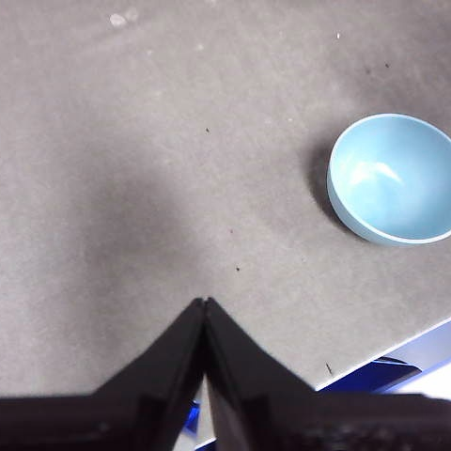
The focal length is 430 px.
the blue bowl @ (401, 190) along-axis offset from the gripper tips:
28.8 cm
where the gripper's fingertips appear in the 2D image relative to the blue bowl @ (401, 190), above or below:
below
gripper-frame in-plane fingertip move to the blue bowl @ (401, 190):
right by 18.7 cm, down by 3.9 cm
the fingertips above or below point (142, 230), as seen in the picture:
below
